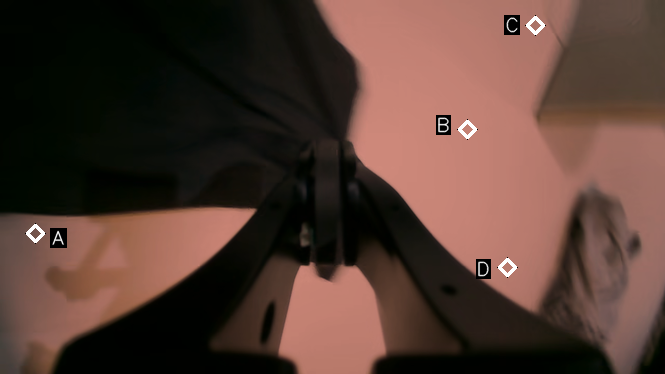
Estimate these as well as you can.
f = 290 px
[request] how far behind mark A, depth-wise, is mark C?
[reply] Along the optical axis, mark C is offset behind mark A by 170 millimeters.
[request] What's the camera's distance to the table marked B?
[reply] By my estimate, the table marked B is 333 millimeters from the camera.
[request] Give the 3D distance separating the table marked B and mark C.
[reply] The real-world distance between the table marked B and mark C is approximately 169 millimeters.
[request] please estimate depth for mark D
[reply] From where the picture was taken, mark D is about 421 millimeters away.
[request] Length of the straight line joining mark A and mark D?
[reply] The Euclidean distance from mark A to mark D measures 521 millimeters.
